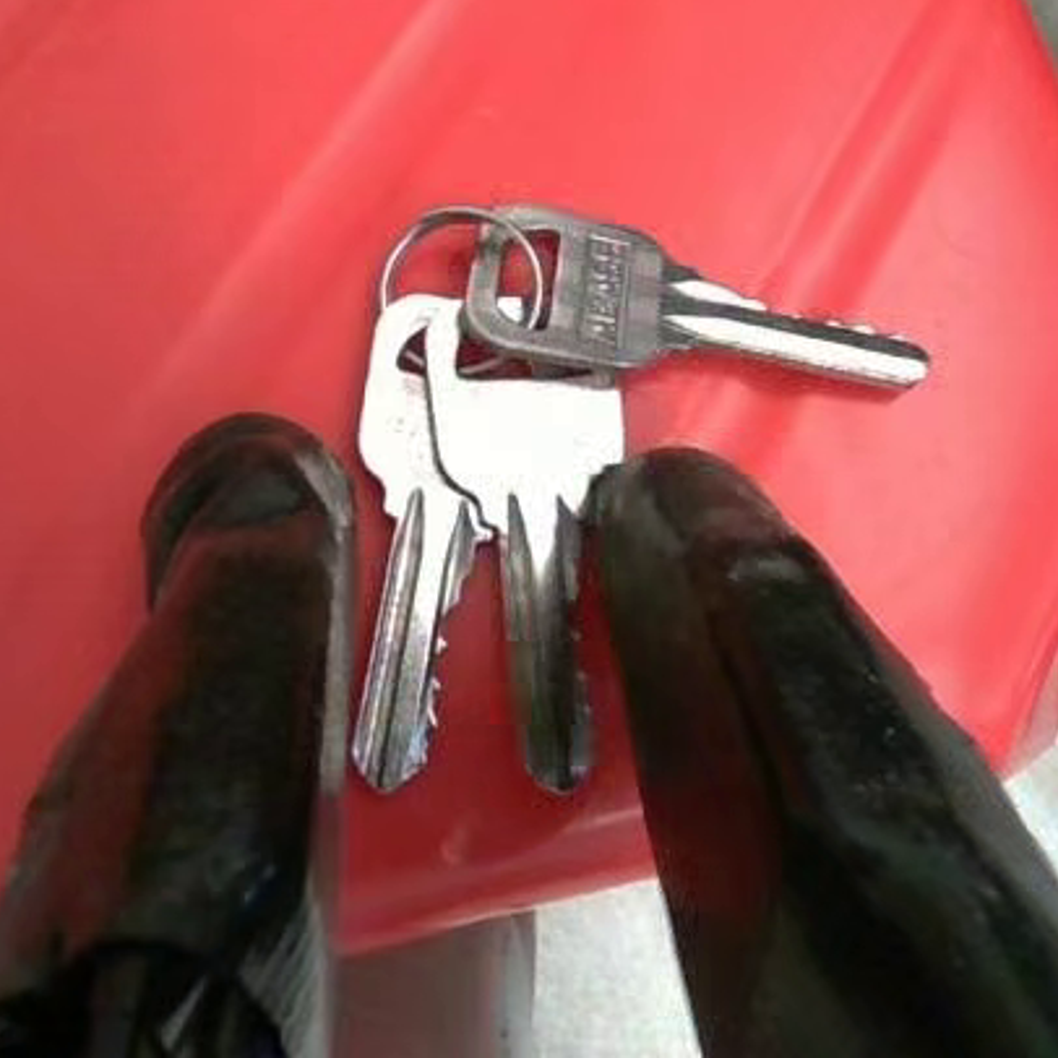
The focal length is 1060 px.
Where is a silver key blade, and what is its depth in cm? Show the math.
Location: (439, 530)
Endpoints: (416, 773), (427, 299)
Size in pixels = sqrt((427 - 416)^2 + (773 - 299)^2) = 474 px
Real size ≈ 4.7 cm
Distance from the camera = focal length * real size / size in pixels = 1060 * 4.7 / 474 = 10.5 cm
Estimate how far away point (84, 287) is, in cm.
11.7
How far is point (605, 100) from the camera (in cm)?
12.4
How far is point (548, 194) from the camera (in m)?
0.12
